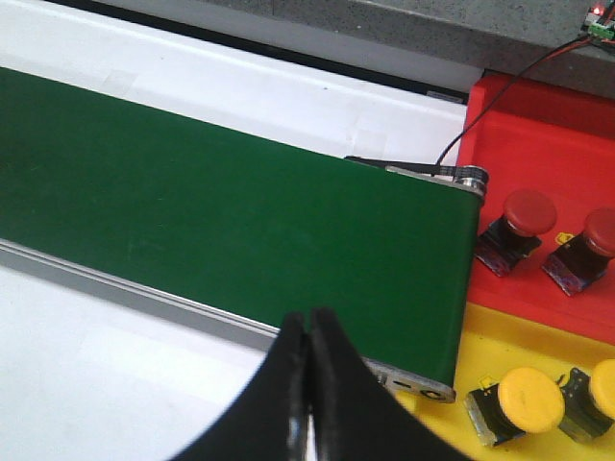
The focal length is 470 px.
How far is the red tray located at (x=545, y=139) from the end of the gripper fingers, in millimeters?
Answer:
448 mm
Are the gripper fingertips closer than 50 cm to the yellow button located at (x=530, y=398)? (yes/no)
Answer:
yes
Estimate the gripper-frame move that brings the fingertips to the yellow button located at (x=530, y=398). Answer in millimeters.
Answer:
129 mm right, then 126 mm down, then 130 mm forward
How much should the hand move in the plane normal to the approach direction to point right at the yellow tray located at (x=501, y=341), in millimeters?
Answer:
149 mm right, then 149 mm down
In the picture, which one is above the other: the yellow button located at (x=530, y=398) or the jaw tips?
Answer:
the jaw tips
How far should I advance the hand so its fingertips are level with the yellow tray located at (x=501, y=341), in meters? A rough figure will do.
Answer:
0.22 m
